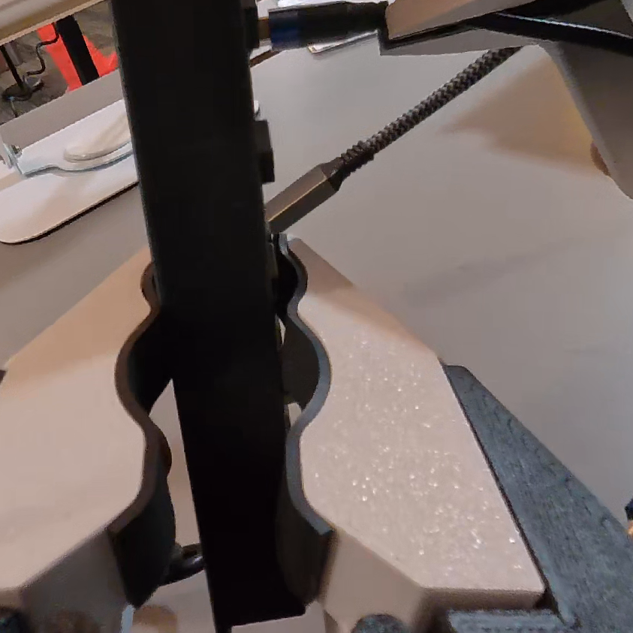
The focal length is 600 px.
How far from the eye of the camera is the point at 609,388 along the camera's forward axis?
0.227 meters

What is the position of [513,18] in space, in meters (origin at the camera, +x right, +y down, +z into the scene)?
(0.038, -0.060, 0.128)

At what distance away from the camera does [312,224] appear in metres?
0.338

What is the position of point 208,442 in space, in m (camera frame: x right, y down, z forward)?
(-0.021, 0.024, 0.112)

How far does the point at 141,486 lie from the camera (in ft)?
0.238

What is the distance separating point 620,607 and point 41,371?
0.260 ft

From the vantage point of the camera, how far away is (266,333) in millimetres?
108

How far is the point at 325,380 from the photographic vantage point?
9.5cm

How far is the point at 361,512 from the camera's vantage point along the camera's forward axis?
7.4cm

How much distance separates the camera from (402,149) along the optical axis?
0.380 m

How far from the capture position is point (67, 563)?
0.063m

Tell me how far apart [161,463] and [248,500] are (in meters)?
0.042

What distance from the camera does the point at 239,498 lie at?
0.381 feet

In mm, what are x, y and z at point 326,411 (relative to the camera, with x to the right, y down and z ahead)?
(1, 14, 88)
